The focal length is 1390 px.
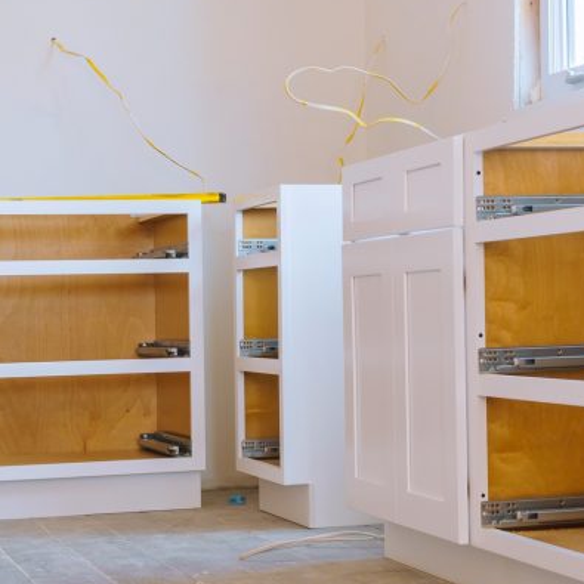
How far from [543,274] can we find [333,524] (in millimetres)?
1121

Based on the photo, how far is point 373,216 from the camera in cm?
282

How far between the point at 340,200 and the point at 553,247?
99cm

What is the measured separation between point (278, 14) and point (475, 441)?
2212 millimetres

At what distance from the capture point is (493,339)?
95.7 inches

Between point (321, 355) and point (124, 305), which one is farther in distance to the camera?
point (124, 305)

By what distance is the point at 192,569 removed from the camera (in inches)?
112

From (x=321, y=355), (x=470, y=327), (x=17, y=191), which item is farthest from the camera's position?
(x=17, y=191)

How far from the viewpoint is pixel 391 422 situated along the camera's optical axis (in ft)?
8.96

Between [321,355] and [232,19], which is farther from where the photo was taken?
[232,19]

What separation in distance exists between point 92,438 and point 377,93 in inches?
53.1

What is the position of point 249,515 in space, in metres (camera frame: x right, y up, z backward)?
(-0.11, -0.58, -3.61)

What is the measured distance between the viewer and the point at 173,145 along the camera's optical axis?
4.19 meters

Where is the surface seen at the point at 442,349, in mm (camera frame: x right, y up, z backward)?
(272, -104, -2504)

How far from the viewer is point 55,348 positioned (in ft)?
13.2

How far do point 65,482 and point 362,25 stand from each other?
1721mm

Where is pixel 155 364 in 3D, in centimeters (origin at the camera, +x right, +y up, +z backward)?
(-36, -19, -366)

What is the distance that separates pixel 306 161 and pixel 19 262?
109 cm

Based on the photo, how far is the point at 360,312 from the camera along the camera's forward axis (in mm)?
2879

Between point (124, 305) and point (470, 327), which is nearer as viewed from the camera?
point (470, 327)

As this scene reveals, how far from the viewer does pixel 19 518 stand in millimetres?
3627

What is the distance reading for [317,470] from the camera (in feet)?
10.9

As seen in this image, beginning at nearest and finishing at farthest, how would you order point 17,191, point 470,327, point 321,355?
point 470,327, point 321,355, point 17,191
